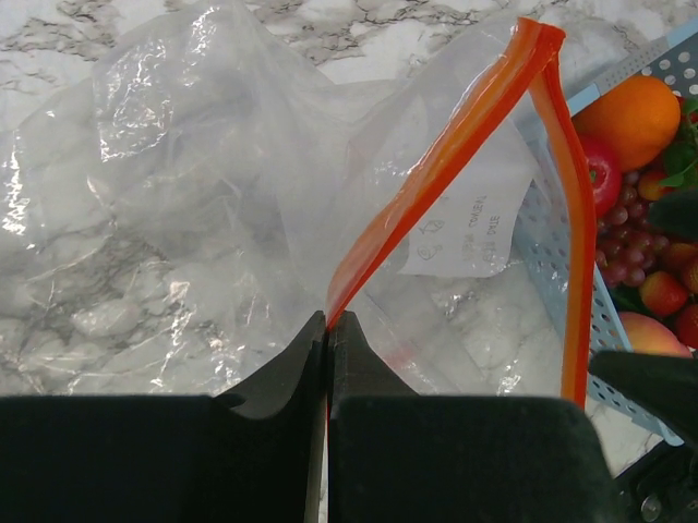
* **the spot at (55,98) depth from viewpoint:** 25.7cm.
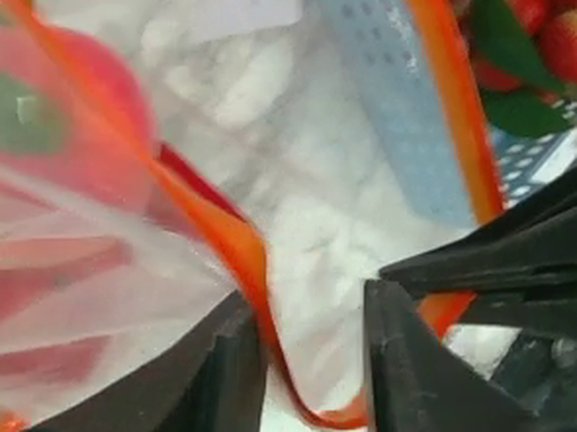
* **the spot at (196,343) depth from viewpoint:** 11.0cm.
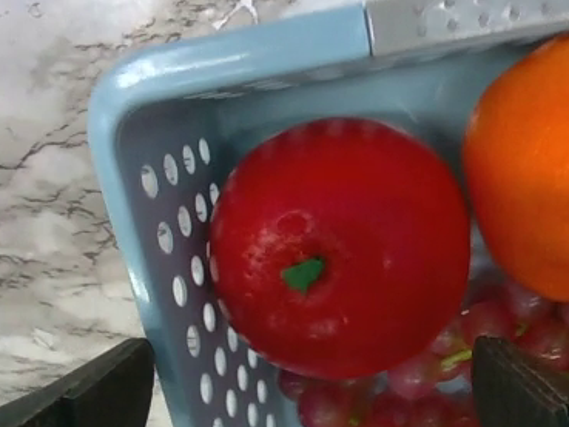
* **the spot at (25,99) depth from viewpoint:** 22.7cm.
